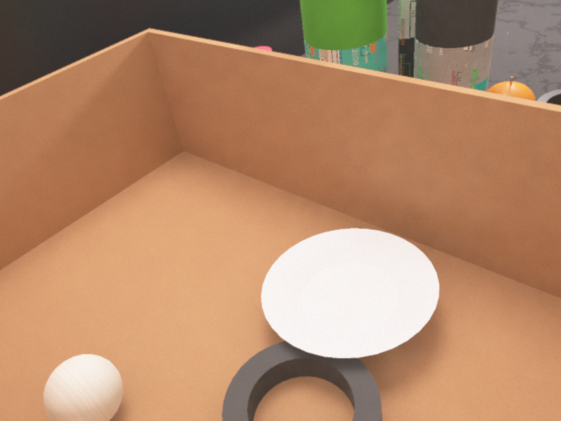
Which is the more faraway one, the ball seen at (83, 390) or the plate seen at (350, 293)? the plate
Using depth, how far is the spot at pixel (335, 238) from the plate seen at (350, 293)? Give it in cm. 6.3 cm
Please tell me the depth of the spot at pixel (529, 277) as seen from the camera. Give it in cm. 44.1 cm
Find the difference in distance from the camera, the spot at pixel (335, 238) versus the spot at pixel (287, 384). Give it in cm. 8.3 cm
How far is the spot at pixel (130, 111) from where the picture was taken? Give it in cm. 62.2 cm
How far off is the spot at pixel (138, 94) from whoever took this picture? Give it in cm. 62.4 cm
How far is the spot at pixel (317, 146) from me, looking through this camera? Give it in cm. 52.3 cm
